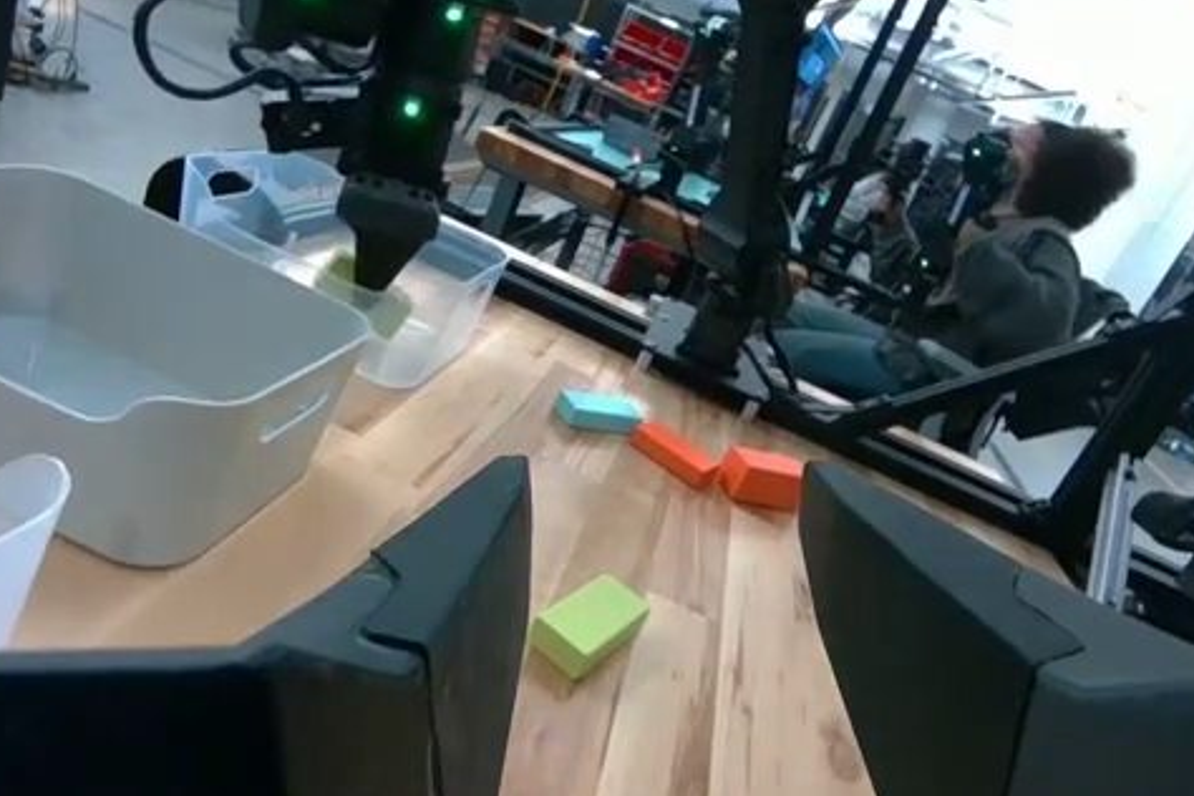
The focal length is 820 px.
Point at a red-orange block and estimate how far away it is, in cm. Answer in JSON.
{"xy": [663, 444], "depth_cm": 57.6}
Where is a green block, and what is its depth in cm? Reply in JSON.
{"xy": [585, 628], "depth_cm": 35.2}
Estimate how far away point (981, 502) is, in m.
0.746
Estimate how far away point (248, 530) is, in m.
0.344
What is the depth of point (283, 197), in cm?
64.5
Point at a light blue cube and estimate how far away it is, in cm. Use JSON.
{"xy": [590, 411], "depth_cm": 57.2}
